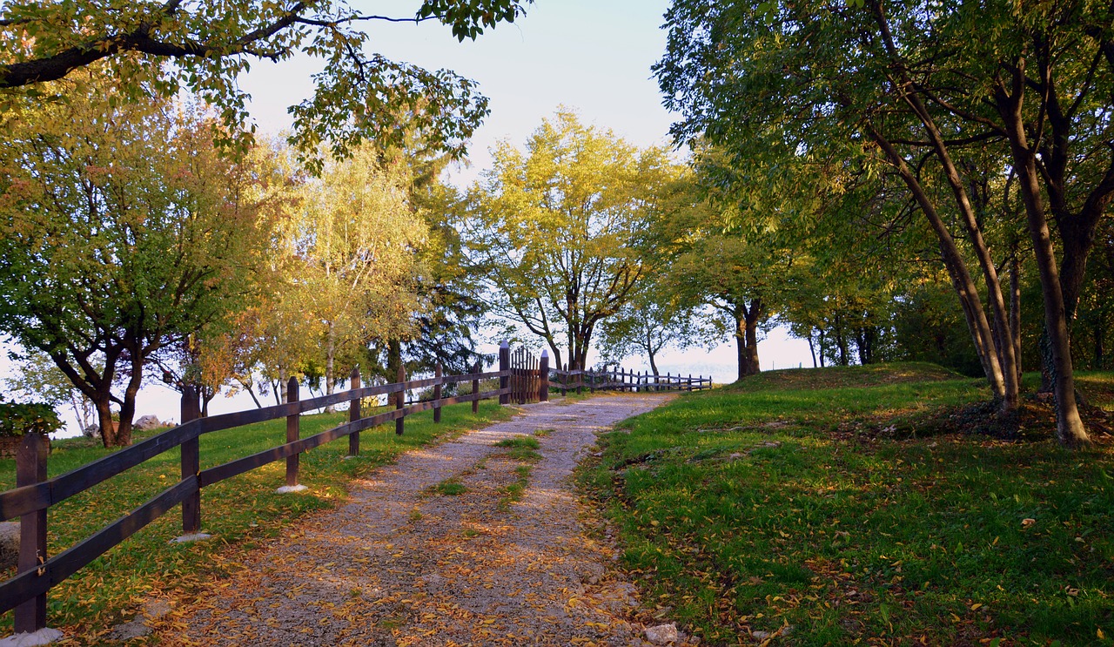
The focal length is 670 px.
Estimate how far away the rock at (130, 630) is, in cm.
450.0
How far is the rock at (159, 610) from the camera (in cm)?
487.1
